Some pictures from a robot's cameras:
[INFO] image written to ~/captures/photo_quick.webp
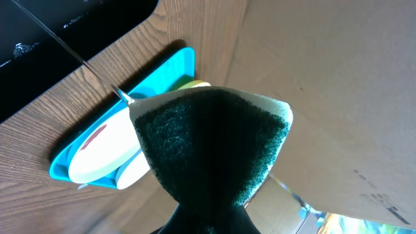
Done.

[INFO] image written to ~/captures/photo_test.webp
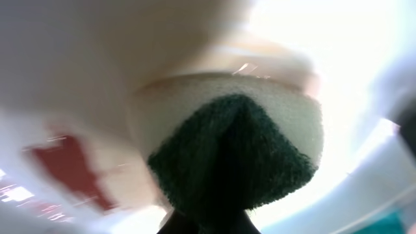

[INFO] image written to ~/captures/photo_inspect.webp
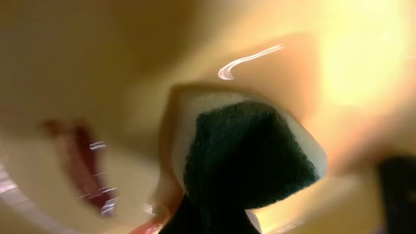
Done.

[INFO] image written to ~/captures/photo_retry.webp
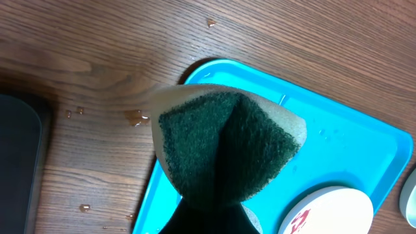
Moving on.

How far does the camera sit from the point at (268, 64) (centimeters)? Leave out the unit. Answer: 26.1
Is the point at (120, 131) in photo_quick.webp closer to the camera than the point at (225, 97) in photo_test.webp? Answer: no
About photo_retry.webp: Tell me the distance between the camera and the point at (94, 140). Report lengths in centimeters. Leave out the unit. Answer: 23.7
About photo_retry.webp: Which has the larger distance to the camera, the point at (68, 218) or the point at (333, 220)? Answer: point at (333, 220)
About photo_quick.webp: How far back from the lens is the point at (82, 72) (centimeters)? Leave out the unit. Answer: 23.8
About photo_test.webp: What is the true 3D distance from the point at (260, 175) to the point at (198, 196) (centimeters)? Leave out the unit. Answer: 2.1
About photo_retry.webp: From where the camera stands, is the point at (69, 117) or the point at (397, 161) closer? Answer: point at (69, 117)
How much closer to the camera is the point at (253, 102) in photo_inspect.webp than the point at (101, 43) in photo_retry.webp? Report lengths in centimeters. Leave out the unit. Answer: 13.6
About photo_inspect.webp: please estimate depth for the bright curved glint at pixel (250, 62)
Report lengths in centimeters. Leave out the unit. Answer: 7.1
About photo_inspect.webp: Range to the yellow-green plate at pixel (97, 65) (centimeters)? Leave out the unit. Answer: 6.2
